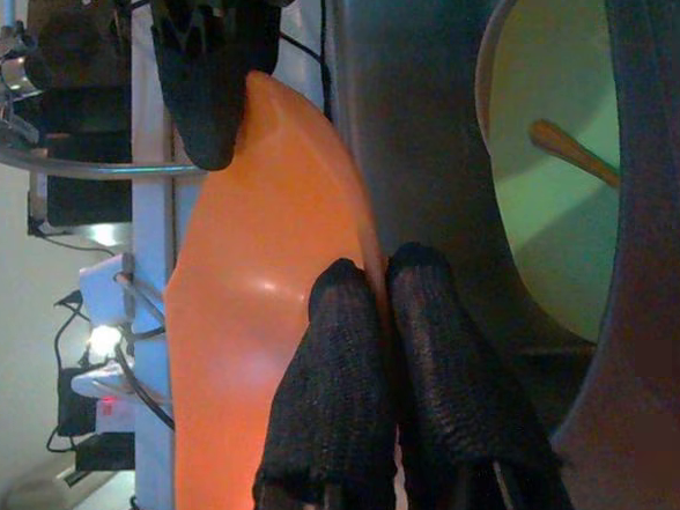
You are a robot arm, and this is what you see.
**Question:** From this vantage point, how far off is the spot at pixel (130, 205)? Use mm.
**Answer:** 620 millimetres

**Question:** Estimate the true distance between the spot at pixel (242, 159) and the spot at pixel (130, 205). Use mm.
**Answer:** 510 millimetres

**Question:** Am I right that the spot at pixel (421, 309) is closer to the camera than the spot at pixel (421, 8), or not? True or false?
**Answer:** true

**Question:** Is the distance from the camera to the spot at pixel (222, 145) smaller than the distance from the camera to the spot at pixel (401, 24)? True or false?
**Answer:** true

**Question:** Depth-wise, the spot at pixel (242, 159) or the spot at pixel (500, 168): which comes first?
**Answer:** the spot at pixel (242, 159)

**Question:** How far apart, point to point, are the spot at pixel (222, 145) and the spot at pixel (421, 8)? Use mm.
**Answer:** 416 millimetres

